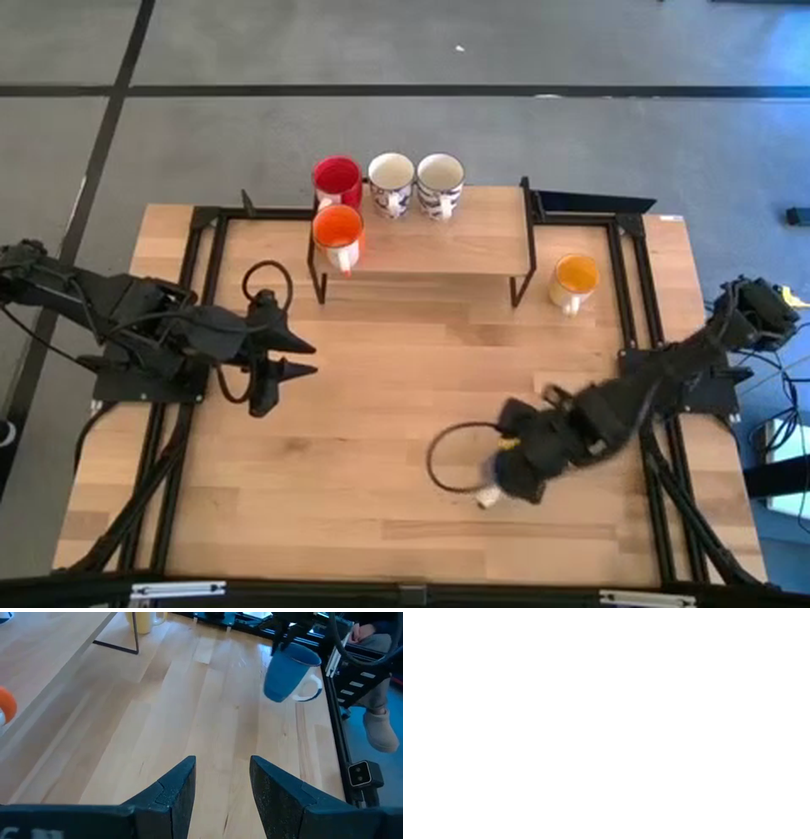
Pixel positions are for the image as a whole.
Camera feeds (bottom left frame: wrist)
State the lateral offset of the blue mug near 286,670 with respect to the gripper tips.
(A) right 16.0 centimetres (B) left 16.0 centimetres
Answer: (A)
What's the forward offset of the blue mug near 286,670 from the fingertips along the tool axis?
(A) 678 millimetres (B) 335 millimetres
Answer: (B)
